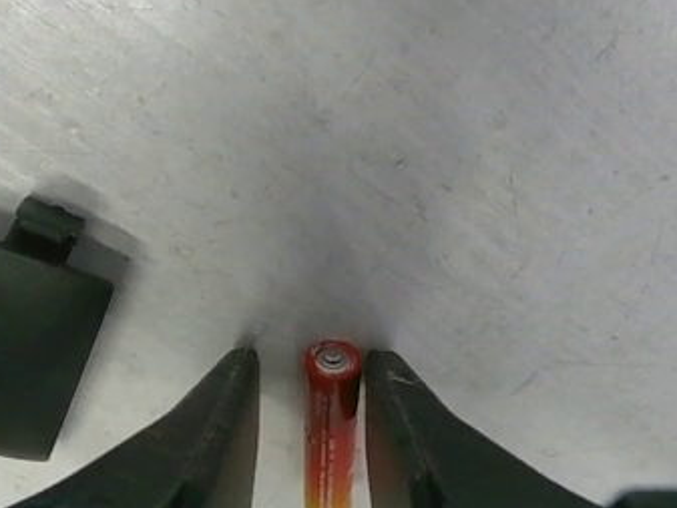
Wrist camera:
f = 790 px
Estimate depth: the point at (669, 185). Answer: about 12.5 cm
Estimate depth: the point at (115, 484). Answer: about 8.0 cm
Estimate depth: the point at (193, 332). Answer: about 14.4 cm
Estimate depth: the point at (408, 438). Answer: about 9.7 cm
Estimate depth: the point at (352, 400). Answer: about 14.6 cm
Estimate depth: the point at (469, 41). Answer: about 11.1 cm
